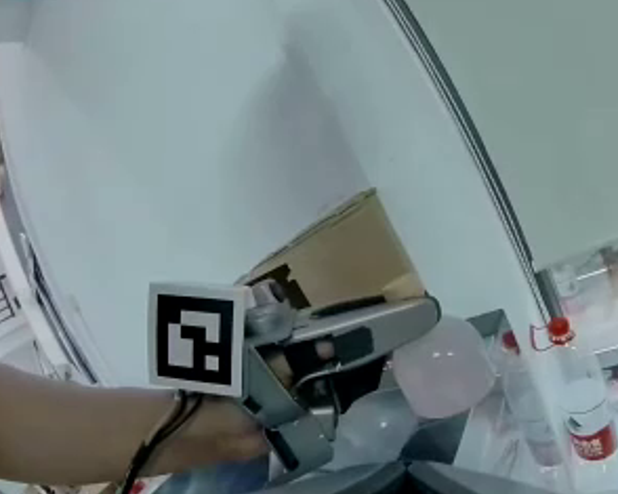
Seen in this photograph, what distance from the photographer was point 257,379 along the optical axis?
0.194 m

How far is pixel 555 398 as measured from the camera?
13.69 inches

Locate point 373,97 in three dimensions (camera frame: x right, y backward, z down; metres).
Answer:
(0.069, -0.380, -0.184)

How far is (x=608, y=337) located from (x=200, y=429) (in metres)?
0.914

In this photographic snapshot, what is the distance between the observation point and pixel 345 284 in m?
0.465

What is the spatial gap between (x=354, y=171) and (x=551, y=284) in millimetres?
480

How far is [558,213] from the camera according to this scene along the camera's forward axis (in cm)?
42.5

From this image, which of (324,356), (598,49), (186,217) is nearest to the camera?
(324,356)

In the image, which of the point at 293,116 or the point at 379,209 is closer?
the point at 379,209

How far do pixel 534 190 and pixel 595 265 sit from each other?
0.908 metres

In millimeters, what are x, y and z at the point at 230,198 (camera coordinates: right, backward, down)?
(-146, -621, -90)

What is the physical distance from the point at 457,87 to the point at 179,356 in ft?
1.803

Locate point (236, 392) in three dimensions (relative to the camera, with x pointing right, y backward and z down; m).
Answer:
(-0.048, -0.188, 0.086)

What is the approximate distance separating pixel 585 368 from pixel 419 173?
383 millimetres

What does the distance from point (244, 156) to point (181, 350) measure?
43.3 centimetres

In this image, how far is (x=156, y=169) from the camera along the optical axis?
29.92 inches

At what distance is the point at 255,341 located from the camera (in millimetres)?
206

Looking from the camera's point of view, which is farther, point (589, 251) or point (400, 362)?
point (589, 251)

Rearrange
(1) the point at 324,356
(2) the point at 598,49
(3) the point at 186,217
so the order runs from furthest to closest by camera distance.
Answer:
(3) the point at 186,217
(2) the point at 598,49
(1) the point at 324,356

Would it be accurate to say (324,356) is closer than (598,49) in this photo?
Yes

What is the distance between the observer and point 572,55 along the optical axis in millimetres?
358

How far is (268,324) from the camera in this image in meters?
0.215

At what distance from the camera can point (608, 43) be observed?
316 millimetres
